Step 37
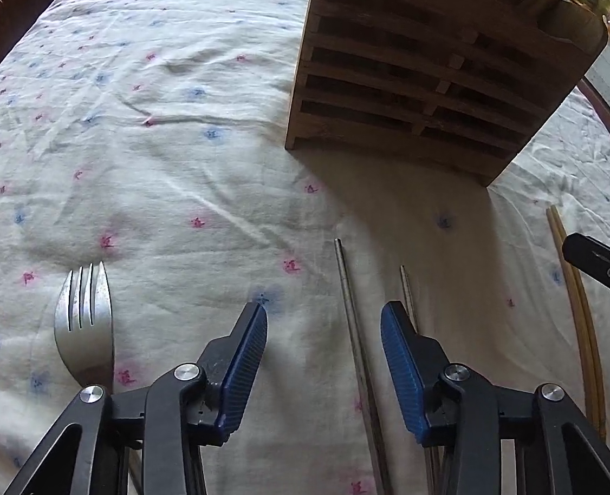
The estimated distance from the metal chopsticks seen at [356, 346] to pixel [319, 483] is 6.0 cm.
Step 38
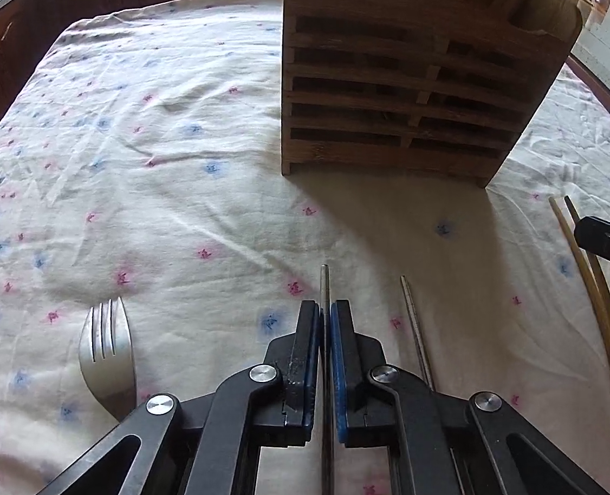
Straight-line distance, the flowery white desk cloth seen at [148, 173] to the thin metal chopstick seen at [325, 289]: 12.6 cm.
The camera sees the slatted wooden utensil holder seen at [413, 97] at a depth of 14.7 cm.
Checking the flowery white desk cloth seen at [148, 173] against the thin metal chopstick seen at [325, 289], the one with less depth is the thin metal chopstick.
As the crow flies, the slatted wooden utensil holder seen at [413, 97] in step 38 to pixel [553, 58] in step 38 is 8.3 cm.
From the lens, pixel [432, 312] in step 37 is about 14.9 cm away.
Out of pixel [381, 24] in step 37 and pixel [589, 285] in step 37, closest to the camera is pixel [381, 24] in step 37.
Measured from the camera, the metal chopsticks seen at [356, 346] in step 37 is 13.5 cm away.
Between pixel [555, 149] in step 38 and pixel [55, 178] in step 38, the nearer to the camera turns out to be pixel [55, 178] in step 38.
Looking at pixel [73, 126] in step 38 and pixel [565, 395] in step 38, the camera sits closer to pixel [565, 395] in step 38.
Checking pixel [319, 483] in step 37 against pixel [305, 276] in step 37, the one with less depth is pixel [319, 483] in step 37.
